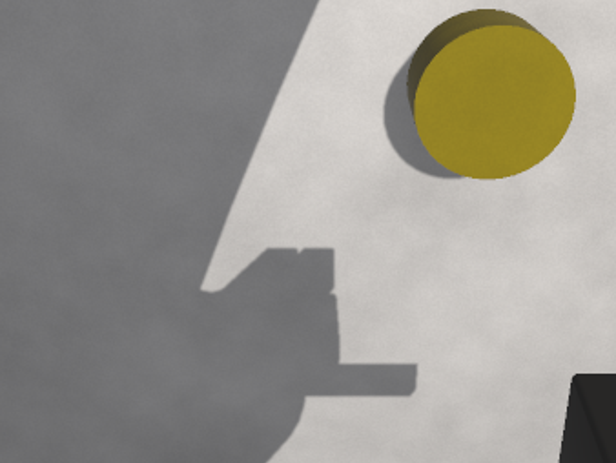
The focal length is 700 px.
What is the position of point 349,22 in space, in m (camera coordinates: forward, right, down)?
(0.201, 0.012, -0.061)

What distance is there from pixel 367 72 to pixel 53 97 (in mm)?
95

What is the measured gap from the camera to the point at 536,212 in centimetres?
22.9

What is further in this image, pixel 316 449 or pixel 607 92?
pixel 316 449

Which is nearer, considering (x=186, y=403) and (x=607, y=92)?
(x=607, y=92)

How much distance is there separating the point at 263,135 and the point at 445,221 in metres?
0.067

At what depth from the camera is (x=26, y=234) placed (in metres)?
0.239

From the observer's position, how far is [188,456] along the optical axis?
0.286 metres

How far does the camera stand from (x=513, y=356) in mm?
258

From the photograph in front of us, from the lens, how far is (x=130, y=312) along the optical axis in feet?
0.832

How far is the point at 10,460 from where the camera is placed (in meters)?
0.289

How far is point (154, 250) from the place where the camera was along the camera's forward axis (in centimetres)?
24.1

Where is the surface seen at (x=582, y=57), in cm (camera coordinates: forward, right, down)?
(20.4, 8.2, -5.2)

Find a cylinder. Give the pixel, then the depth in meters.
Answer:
(489, 93), 0.188 meters

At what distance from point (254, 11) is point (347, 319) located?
0.112 metres

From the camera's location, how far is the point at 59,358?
26.4 cm

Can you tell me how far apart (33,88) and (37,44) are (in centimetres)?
1.4
